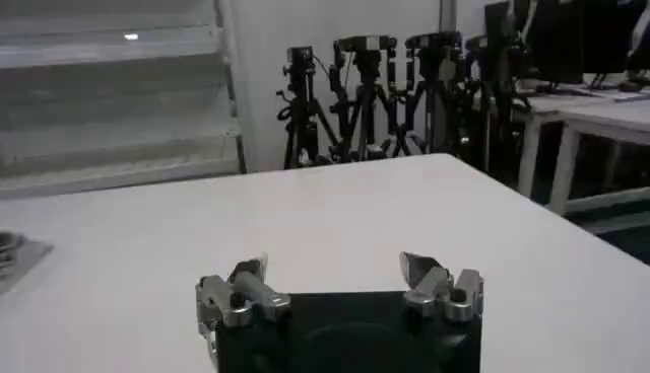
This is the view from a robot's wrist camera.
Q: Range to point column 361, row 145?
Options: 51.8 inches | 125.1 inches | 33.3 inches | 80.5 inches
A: 51.8 inches
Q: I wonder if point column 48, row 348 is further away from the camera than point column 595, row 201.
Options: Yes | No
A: No
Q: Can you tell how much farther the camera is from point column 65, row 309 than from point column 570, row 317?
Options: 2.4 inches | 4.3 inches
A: 2.4 inches
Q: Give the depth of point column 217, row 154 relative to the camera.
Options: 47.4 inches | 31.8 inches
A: 47.4 inches
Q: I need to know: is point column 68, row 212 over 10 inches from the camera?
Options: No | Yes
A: Yes
